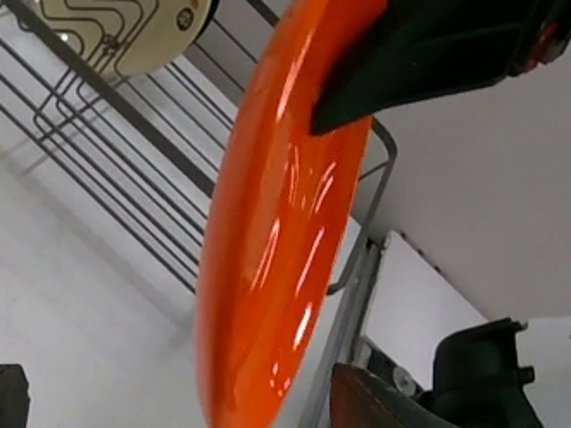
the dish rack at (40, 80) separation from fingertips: 41.1 cm
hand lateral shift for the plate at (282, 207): 3.3 cm right
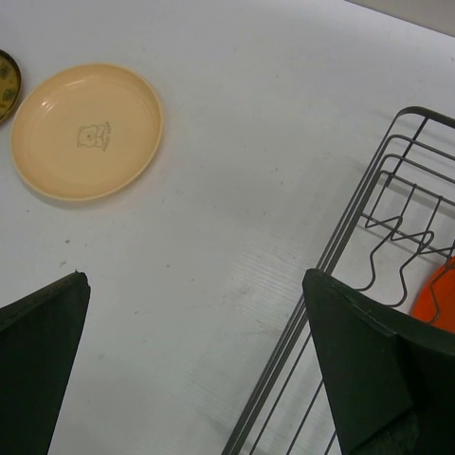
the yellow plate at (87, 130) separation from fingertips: 40.5 cm
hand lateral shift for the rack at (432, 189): 27.1 cm right
